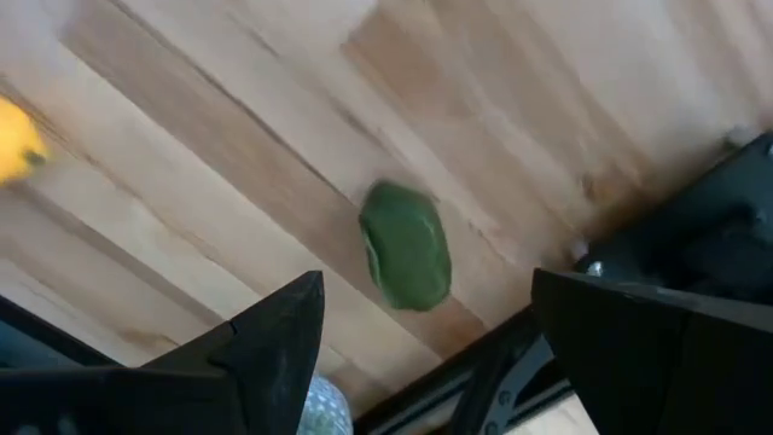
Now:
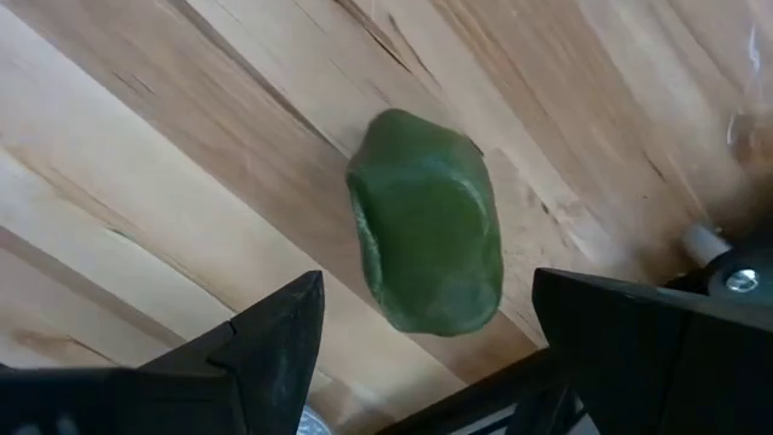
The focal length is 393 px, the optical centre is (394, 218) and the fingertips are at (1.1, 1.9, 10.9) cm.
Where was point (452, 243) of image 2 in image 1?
[418, 251]
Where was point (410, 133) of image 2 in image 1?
[396, 194]
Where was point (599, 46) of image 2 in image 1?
[500, 142]
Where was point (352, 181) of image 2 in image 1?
[361, 220]
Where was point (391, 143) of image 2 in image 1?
[385, 199]
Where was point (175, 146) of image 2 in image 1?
[244, 196]
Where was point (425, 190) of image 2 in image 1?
[404, 225]
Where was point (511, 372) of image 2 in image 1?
[471, 348]
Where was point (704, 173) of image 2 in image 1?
[572, 210]
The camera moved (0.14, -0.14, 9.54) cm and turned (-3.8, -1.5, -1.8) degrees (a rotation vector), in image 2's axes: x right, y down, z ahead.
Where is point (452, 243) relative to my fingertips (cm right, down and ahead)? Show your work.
Match in image 1: (418, 251)
Lens distortion: small
With the camera's turn undone = (418, 251) rotated by (3.8, 1.5, 1.8) degrees = (428, 226)
Disparity in x = 428 - 452 = -24 px
Pixels from centre = 428 - 394 = 34 px
Depth = (focal length * move right - pixels from centre * move ahead) / disparity = (393 * 0.14 - 34 * 9.54) / (-24) = (55.02 - 324.36) / (-24) = -269.34 / (-24) = 11.2 cm
Right of the camera = (x - centre x) * depth / focal length = (452 - 394) * 11.2 / 393 = 1.7 cm
Down from the camera = (y - centre y) * depth / focal length = (243 - 218) * 11.2 / 393 = 0.7 cm
From the fingertips = (right, down, depth) - fingertips = (1.7, 0.7, 11.2) - (1.1, 1.9, 10.9) = (0.6, -1.2, 0.3) cm
Between the fingers? maybe
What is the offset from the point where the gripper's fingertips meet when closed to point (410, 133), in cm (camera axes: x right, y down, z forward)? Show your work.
Match in image 1: (396, 194)
Lens distortion: small
With the camera's turn undone = (396, 194) rotated by (3.8, 1.5, 1.8) degrees = (408, 168)
Disparity in y = 168 - 133 = 35 px
Pixels from centre = 168 - 218 = -50 px
Depth = (focal length * move down - pixels from centre * move ahead) / disparity = (393 * (-0.14) - (-50) * 9.54) / 35 = (-55.02 - (-477)) / 35 = 421.98 / 35 = 12.1 cm
Right of the camera = (x - centre x) * depth / focal length = (410 - 394) * 12.1 / 393 = 0.5 cm
Down from the camera = (y - centre y) * depth / focal length = (133 - 218) * 12.1 / 393 = -2.6 cm
From the fingertips = (right, down, depth) - fingertips = (0.5, -2.6, 12.1) - (1.1, 1.9, 10.9) = (-0.6, -4.5, 1.2) cm
Between the fingers? no
